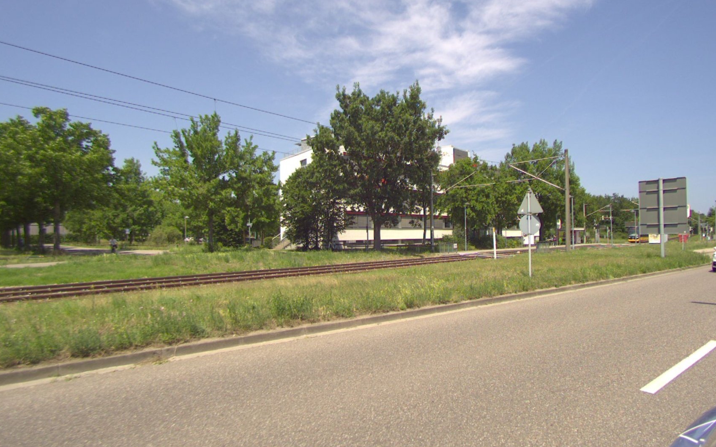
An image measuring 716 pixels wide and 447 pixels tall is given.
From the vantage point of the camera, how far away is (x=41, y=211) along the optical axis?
42030 millimetres

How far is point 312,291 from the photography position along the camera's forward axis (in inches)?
367

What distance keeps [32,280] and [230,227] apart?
39296mm

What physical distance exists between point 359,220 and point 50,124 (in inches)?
1182

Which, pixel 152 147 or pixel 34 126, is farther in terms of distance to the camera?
pixel 34 126

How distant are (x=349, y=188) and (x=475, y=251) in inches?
546

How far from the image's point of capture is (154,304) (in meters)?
7.19

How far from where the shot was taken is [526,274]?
42.9 feet

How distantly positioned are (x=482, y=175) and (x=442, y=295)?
40083 mm

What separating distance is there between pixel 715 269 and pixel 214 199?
29759mm

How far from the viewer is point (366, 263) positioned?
2611cm

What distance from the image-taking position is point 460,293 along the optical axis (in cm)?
932

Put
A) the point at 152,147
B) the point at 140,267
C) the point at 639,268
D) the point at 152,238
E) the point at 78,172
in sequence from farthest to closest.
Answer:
the point at 152,238
the point at 78,172
the point at 152,147
the point at 140,267
the point at 639,268

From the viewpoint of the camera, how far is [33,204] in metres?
41.4

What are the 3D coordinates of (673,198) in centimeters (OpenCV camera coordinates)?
(1860, -140, 2483)

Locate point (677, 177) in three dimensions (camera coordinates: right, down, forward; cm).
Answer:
(1872, -261, 2472)

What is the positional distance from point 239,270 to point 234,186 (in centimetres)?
1245

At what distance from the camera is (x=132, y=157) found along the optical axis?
65655 millimetres

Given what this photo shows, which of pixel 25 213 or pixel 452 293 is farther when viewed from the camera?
pixel 25 213

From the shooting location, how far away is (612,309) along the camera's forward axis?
848cm

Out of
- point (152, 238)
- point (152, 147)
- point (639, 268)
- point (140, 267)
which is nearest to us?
point (639, 268)

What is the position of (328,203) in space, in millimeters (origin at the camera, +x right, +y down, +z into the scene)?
(-3128, -2045, 43688)
